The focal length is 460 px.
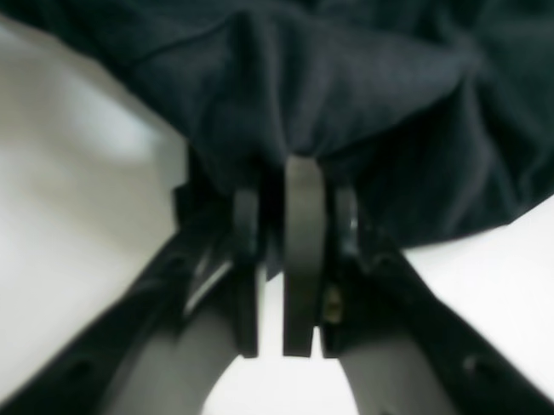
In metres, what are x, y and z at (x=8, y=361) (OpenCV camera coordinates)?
(-0.101, 0.058, 0.174)

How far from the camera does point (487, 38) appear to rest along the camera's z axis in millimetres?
146

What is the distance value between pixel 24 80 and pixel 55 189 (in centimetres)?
3.9

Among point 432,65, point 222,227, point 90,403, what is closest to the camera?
point 90,403

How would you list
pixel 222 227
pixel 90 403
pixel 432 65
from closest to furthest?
pixel 90 403, pixel 222 227, pixel 432 65

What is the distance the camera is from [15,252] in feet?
0.556

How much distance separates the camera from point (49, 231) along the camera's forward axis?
0.168 meters

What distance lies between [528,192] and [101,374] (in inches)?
5.53

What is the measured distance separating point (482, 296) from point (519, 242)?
2.4 cm

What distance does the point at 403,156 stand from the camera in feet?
0.485

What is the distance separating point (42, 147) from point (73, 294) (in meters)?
0.054

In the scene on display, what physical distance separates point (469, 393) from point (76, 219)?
0.147 metres

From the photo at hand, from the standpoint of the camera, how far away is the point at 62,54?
0.161 meters

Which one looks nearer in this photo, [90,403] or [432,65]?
[90,403]

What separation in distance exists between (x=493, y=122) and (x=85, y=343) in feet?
0.435

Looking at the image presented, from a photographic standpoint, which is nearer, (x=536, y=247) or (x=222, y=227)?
(x=222, y=227)

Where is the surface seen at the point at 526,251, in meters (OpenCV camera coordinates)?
(0.091, 0.016, 0.166)

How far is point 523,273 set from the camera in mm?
167

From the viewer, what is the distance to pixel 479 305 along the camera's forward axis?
0.554 ft

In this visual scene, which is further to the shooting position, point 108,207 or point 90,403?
point 108,207

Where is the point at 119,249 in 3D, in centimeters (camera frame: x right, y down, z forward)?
(-5.7, 1.5, 16.7)

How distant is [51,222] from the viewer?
16.7 centimetres

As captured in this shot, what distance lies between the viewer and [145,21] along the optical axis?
0.452 feet
